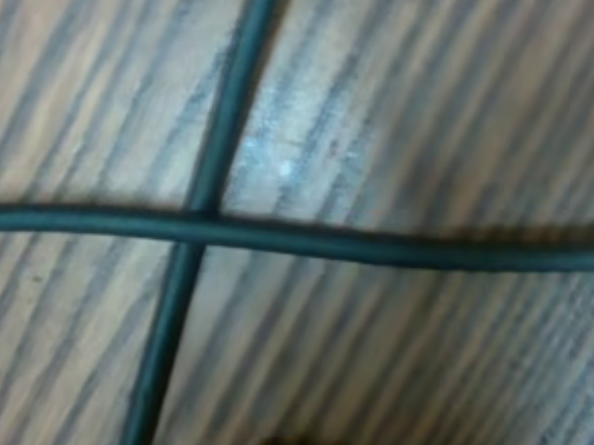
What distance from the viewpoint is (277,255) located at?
9.4 cm

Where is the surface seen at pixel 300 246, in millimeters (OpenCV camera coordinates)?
(0, 3, 92)

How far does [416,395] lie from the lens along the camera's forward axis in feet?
0.303

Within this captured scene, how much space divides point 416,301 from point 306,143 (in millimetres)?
27

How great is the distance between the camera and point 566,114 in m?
0.085

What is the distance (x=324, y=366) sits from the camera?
94 mm

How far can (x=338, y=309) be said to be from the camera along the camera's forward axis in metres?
0.093

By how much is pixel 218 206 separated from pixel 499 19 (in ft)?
0.149

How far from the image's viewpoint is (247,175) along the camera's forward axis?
94 mm

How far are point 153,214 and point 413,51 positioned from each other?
0.043 m

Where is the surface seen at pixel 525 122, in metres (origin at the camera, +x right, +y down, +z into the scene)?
(0.030, -0.013, 0.086)

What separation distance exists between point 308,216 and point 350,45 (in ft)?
0.078

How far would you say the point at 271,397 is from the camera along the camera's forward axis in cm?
9.6

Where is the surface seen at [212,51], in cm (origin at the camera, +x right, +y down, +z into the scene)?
(-1.2, -2.4, 9.3)

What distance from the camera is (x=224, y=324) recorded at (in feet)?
0.317

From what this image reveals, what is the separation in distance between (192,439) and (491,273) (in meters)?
0.051

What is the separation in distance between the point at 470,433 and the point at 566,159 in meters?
0.040

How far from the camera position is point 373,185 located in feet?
0.298
